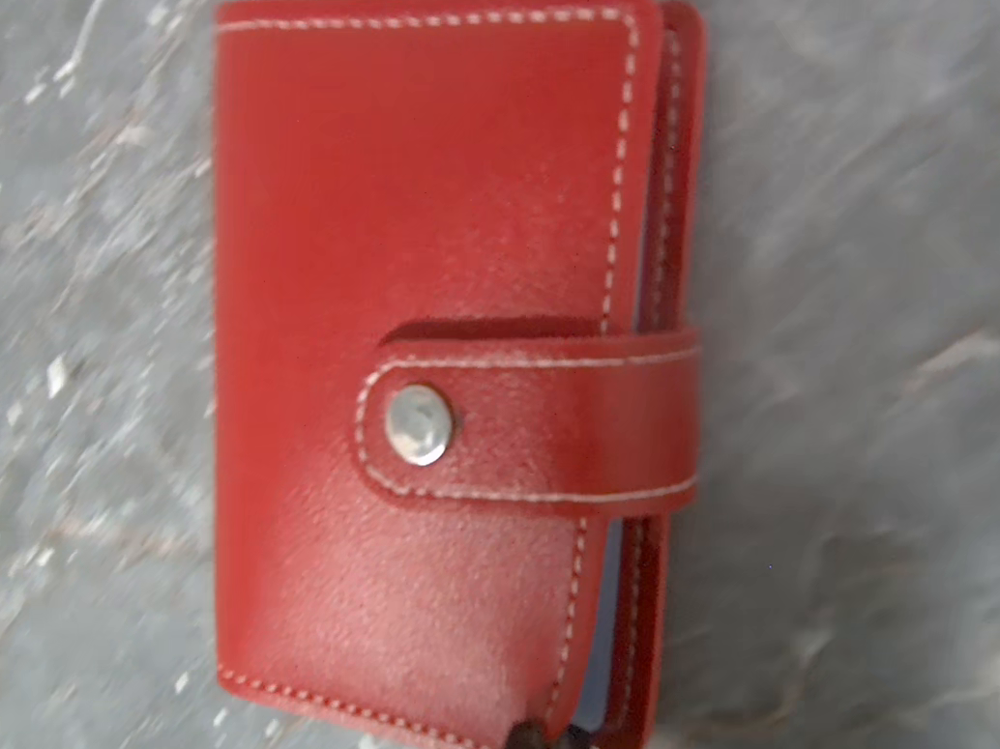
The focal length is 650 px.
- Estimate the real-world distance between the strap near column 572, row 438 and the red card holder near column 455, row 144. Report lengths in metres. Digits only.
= 0.040
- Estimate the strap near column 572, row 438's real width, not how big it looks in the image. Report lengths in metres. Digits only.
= 0.021
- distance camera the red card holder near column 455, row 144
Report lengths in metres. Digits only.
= 0.086
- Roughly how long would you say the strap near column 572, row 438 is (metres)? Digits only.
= 0.047
